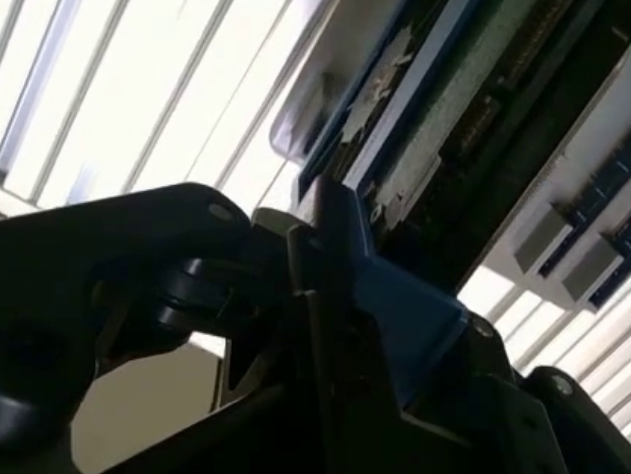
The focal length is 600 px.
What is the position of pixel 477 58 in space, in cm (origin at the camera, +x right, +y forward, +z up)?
(3.8, 13.9, 4.2)

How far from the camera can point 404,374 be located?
4.73 inches

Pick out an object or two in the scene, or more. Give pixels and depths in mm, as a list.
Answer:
- blue rail (407,320): 120 mm

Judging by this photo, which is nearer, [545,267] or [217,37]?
[217,37]

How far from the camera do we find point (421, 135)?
149 millimetres

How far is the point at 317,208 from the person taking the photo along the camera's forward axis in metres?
0.133

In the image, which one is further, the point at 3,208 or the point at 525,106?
the point at 3,208

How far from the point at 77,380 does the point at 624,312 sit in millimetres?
355

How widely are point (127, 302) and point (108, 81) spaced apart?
229 mm

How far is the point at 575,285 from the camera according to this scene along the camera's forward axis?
314 mm

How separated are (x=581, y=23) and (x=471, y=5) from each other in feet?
0.104

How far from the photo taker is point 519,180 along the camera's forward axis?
0.130 meters

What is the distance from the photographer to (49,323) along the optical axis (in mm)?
74

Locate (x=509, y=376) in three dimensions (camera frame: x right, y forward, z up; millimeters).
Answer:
(37, 110, -26)

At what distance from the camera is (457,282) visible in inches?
5.20

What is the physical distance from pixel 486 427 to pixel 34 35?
0.284 m

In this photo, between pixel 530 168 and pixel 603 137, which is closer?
pixel 530 168

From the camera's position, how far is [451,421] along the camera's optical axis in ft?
0.342
